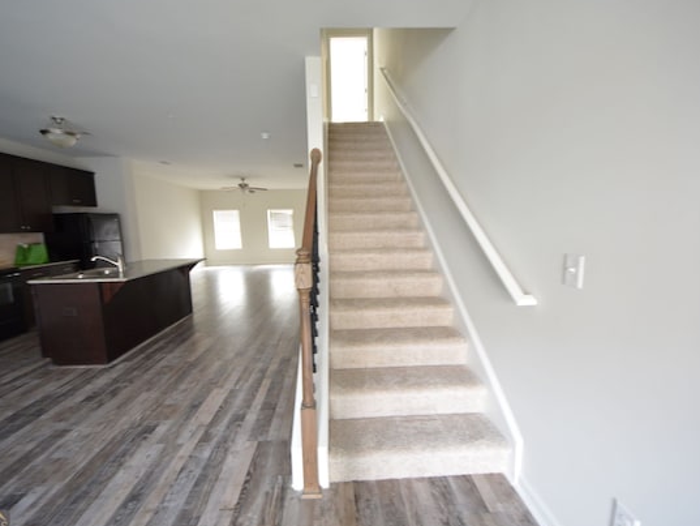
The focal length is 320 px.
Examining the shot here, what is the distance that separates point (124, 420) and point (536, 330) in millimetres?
2740

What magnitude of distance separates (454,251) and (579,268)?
1.13 metres

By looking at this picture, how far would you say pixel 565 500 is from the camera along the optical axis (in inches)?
53.0

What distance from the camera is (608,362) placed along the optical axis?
3.66 ft

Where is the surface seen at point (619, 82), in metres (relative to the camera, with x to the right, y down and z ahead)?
(0.86, -0.57, 1.02)

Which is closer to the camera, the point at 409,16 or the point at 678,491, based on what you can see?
the point at 678,491

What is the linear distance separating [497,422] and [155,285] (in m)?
4.08

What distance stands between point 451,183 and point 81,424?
3092mm

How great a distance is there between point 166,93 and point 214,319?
304 cm

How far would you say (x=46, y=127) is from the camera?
3962 mm

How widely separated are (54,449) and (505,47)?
11.6 ft

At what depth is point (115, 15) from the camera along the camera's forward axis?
1.93 meters

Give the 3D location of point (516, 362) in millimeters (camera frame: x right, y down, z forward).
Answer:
(856, 510, 1645)

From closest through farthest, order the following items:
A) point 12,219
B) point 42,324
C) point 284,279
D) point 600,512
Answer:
point 600,512
point 42,324
point 12,219
point 284,279

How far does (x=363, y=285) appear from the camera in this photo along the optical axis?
8.43 feet

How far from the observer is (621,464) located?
43.1 inches

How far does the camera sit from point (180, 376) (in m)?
2.92

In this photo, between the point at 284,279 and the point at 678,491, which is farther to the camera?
the point at 284,279

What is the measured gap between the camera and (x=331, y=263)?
2.78m

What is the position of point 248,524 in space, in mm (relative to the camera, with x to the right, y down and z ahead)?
(-474, 1212, 1468)

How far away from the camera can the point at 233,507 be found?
5.12 ft

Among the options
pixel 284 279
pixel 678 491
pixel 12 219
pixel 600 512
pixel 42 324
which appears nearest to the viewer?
pixel 678 491
